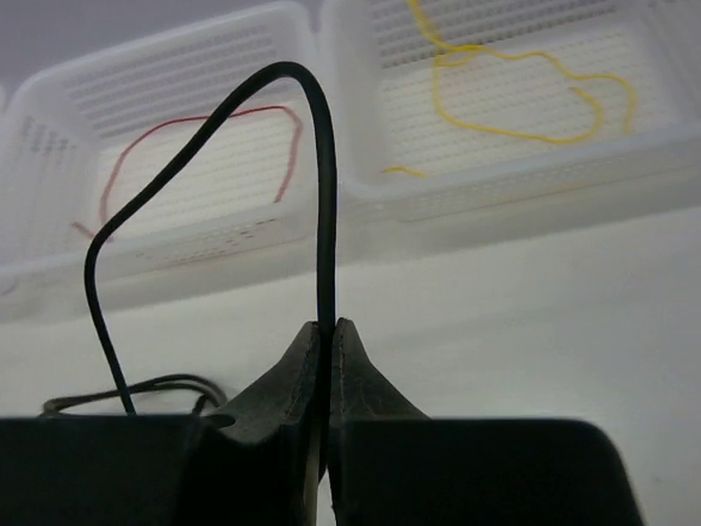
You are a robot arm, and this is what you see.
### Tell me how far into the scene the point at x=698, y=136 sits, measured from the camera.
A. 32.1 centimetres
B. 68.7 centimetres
A

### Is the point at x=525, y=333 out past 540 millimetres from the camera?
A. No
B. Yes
A

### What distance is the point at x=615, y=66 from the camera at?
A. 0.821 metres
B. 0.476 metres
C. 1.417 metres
B

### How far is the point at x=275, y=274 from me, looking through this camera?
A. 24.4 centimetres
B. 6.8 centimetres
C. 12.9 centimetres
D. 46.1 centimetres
D

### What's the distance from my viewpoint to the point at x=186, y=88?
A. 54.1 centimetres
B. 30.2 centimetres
A

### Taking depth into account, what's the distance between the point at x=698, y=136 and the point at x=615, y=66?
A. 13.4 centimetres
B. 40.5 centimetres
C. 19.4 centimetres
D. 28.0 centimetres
C

